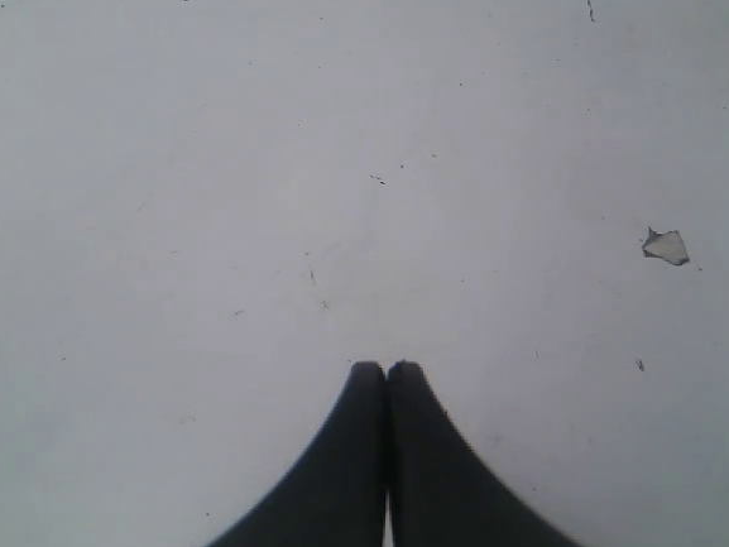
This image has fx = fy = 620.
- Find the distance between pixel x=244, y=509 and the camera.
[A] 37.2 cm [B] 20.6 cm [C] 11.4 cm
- [B] 20.6 cm
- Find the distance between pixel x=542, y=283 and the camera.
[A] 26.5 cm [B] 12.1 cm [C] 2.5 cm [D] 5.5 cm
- [A] 26.5 cm
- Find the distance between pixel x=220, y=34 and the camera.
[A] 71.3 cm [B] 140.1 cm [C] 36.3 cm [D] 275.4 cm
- [C] 36.3 cm
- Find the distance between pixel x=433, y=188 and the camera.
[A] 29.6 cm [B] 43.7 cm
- [A] 29.6 cm
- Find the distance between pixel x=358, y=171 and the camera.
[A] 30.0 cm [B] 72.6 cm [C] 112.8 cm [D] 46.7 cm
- [A] 30.0 cm
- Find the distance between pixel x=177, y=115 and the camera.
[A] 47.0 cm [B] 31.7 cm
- [B] 31.7 cm
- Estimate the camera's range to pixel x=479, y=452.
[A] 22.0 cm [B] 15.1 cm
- [A] 22.0 cm
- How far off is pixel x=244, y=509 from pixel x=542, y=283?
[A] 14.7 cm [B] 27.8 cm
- [A] 14.7 cm
